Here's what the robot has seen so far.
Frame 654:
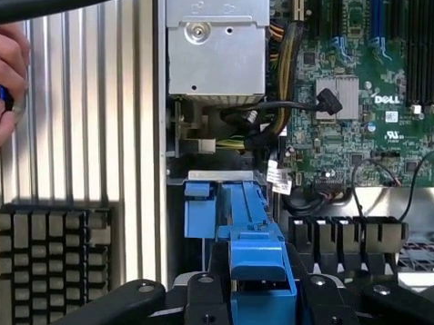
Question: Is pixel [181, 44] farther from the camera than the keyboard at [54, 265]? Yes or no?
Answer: no

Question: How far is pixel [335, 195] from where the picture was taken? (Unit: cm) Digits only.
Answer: 38.3

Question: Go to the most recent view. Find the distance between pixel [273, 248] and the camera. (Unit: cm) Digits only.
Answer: 12.2

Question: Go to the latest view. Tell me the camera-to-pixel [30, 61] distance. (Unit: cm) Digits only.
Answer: 40.5

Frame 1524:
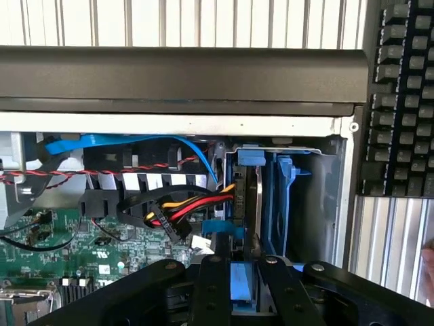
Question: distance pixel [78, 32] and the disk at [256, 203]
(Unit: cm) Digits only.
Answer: 29.4

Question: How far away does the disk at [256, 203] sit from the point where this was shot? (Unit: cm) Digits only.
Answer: 17.3

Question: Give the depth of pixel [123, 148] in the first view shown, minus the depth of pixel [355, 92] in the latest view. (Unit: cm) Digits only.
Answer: 26.5

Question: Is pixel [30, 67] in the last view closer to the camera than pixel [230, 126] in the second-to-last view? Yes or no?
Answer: yes

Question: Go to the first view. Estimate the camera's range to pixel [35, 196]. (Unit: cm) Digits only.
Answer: 42.1

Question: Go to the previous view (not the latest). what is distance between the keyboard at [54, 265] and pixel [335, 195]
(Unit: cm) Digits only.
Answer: 31.1

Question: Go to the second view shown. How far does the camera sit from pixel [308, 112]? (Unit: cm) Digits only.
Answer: 14.6

